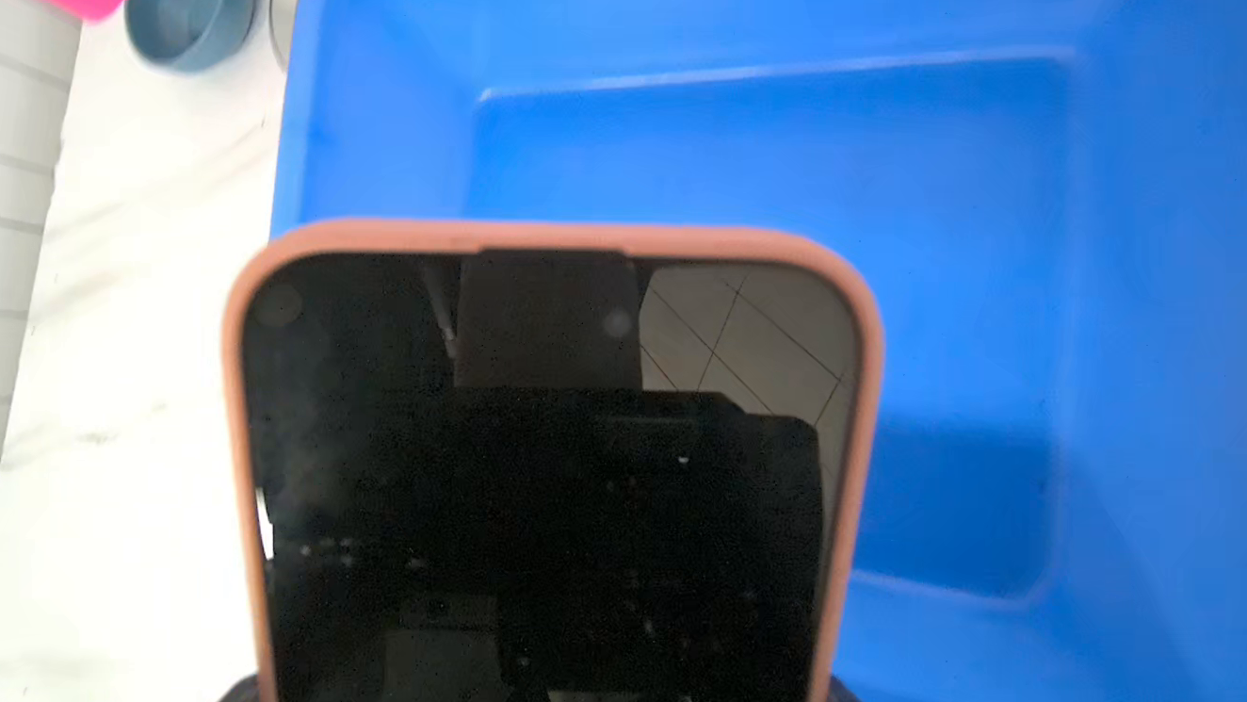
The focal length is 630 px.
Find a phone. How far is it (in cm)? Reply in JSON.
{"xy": [553, 426], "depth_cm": 7.2}
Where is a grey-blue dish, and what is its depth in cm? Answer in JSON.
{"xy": [188, 9], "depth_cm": 52.7}
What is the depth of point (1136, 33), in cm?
25.3
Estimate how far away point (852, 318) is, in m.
0.062
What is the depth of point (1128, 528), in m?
0.239
